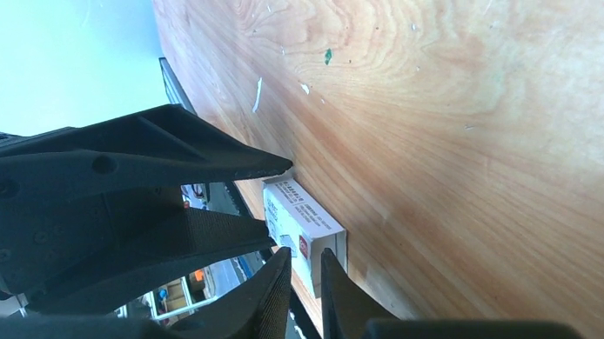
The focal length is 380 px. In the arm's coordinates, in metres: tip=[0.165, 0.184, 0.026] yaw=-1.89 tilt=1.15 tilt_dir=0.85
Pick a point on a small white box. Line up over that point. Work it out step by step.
Small white box: at (304, 228)
Going straight down, the gripper lands at: (309, 254)
Error right in the picture ~ -0.007 m
Error up in the picture ~ 0.008 m
Picture right, in the arm's axes = (cos(yaw), sin(yaw)) = (cos(-1.89), sin(-1.89)) = (-0.314, -0.949)
Picture up, in the arm's axes = (-sin(yaw), cos(yaw)) = (0.949, -0.314)
Move = error right * picture right + error up * picture up = -0.007 * (-0.314, -0.949) + 0.008 * (0.949, -0.314) = (0.010, 0.004) m
Target = tip + move = (0.165, 0.184) + (0.010, 0.004) = (0.175, 0.188) m
Distance to move = sqrt(0.010**2 + 0.004**2) = 0.011 m
Lined up before moving (within 0.02 m)? 0.011 < 0.02, so yes
